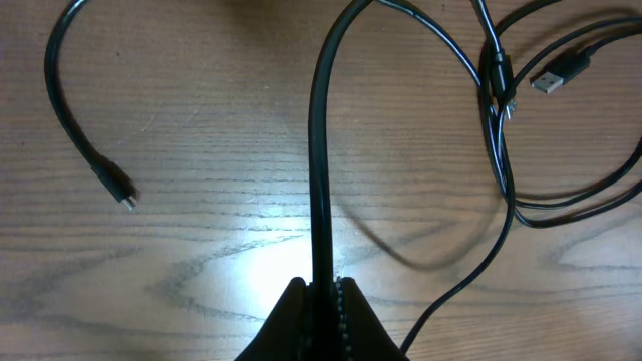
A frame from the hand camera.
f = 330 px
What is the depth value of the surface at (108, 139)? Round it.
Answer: Approximately 18 cm
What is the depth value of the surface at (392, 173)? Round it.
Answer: Approximately 22 cm
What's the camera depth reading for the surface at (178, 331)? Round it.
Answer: Approximately 23 cm
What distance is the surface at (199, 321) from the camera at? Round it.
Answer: Approximately 23 cm
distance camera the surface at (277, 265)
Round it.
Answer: Approximately 23 cm
